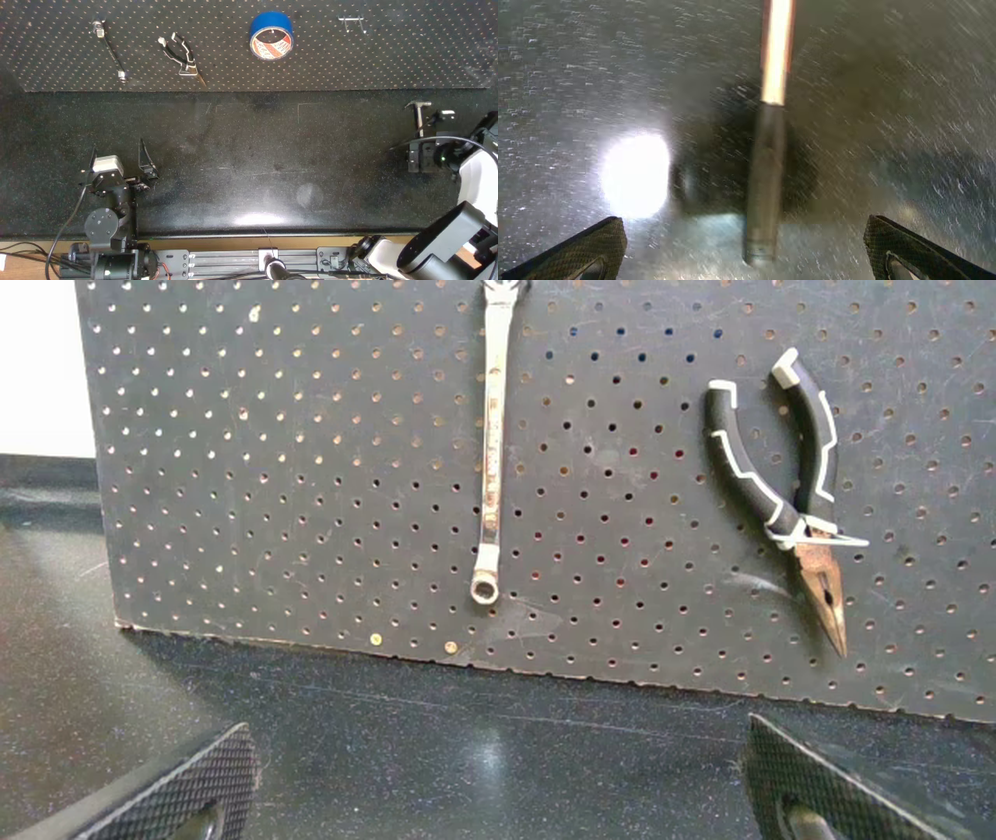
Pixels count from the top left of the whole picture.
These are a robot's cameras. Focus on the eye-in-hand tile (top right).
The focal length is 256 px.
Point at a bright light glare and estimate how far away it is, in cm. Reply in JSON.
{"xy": [636, 172], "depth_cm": 13.0}
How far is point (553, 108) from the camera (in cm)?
12.5
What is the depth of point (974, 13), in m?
0.127
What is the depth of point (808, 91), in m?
0.128
